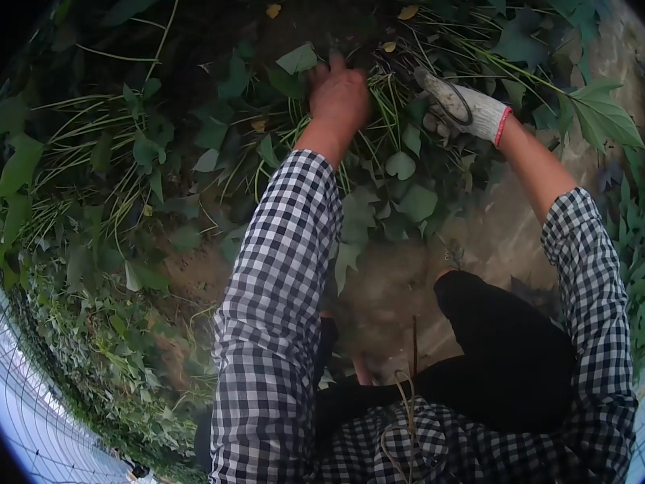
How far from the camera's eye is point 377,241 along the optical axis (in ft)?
1.841

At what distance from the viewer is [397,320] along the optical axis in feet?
2.039

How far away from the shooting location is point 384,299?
0.600m

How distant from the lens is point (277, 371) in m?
0.173

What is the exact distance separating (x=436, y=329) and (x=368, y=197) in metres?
0.480

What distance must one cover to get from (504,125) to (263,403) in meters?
0.381

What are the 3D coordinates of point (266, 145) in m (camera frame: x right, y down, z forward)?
(-0.073, -0.123, 0.296)

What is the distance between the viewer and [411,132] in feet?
1.119

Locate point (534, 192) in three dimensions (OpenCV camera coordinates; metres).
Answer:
(0.241, -0.061, 0.202)

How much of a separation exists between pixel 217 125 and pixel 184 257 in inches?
12.84

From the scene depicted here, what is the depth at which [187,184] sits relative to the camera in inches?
17.01

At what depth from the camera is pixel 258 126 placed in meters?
0.349

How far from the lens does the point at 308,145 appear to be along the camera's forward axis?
263mm

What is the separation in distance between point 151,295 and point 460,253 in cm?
77.5

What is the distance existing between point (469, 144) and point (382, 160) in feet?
0.499

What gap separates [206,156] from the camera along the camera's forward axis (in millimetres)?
323

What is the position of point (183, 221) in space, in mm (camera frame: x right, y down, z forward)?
(-288, -44, 455)

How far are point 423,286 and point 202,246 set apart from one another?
52.4 centimetres
